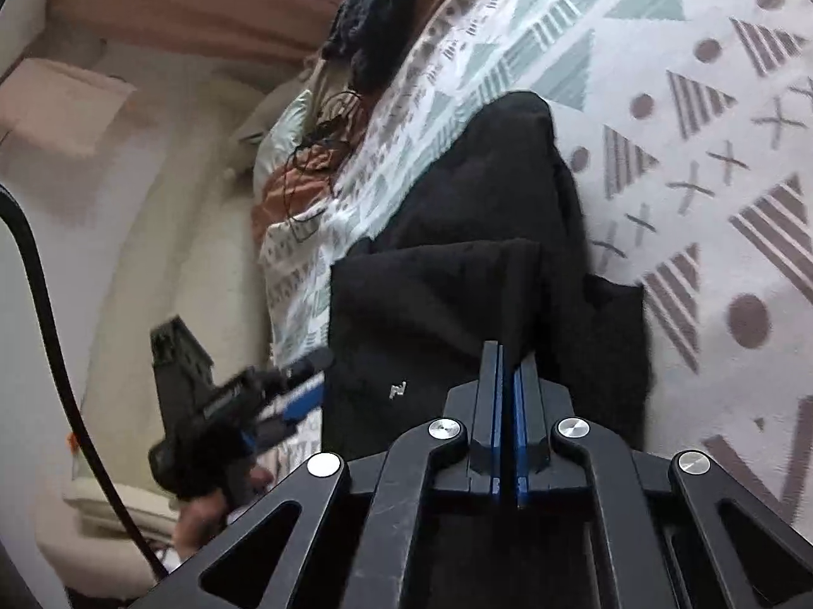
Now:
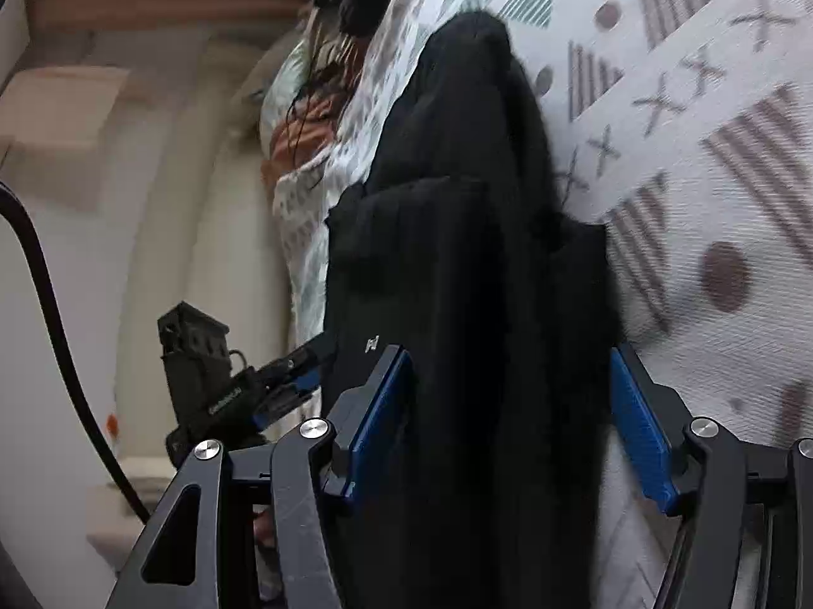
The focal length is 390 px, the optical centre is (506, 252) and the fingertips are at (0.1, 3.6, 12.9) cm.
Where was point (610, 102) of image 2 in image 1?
[646, 183]
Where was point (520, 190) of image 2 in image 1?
[570, 256]
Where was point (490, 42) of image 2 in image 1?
[542, 121]
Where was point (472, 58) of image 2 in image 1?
[526, 134]
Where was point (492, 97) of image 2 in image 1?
[545, 172]
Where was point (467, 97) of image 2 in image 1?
[523, 168]
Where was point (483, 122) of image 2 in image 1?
[540, 192]
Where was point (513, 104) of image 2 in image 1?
[559, 179]
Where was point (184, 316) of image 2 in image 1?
[177, 330]
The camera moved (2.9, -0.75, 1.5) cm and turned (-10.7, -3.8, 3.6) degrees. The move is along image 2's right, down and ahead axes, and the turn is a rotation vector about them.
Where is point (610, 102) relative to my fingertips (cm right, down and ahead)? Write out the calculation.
In image 1: (646, 183)
Lens distortion: small
Corrected for the turn = (646, 183) rotated by (10.7, 3.8, -3.6) degrees = (677, 91)
Shift in x = 677 − 610 = 67 px
Pixels from centre = 677 − 506 = 171 px
Depth = (focal length × move right − pixels from centre × move ahead) ÷ shift = (390 × 2.9 − 171 × 1.5) ÷ 67 = (1131 − 256.5) ÷ 67 = 874.5 ÷ 67 = 13.1 cm
Right of the camera ≈ 3.8 cm
Down from the camera ≈ -5.4 cm
Offset = (right, down, depth) − fingertips = (3.8, -5.4, 13.1) − (0.1, 3.6, 12.9) = (3.7, -9.0, 0.2) cm
If I closed now, would that point be between the fingertips? no
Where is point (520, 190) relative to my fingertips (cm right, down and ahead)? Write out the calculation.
In image 1: (570, 256)
Lens distortion: small
Corrected for the turn = (570, 256) rotated by (10.7, 3.8, -3.6) degrees = (596, 177)
Shift in x = 596 − 520 = 76 px
Pixels from centre = 596 − 506 = 90 px
Depth = (focal length × move right − pixels from centre × move ahead) ÷ shift = (390 × 2.9 − 90 × 1.5) ÷ 76 = (1131 − 135) ÷ 76 = 996 ÷ 76 = 13.1 cm
Right of the camera = (x − centre x) × depth ÷ focal length = (520 − 506) × 13.1 ÷ 390 = 0.5 cm
Down from the camera = (y − centre y) × depth ÷ focal length = (190 − 252) × 13.1 ÷ 390 = -2.1 cm
Offset = (right, down, depth) − fingertips = (0.5, -2.1, 13.1) − (0.1, 3.6, 12.9) = (0.4, -5.7, 0.2) cm
If I closed now, would that point be between the fingertips? no
